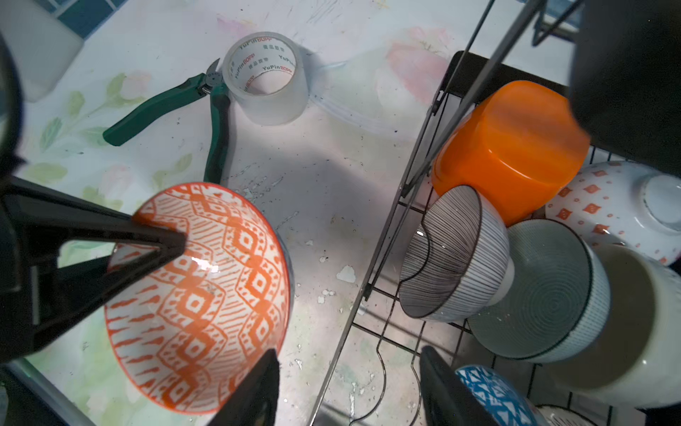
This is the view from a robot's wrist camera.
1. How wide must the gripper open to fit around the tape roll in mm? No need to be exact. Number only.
87
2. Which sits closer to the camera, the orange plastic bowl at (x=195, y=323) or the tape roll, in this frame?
orange plastic bowl
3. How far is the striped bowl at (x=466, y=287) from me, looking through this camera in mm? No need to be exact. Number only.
155
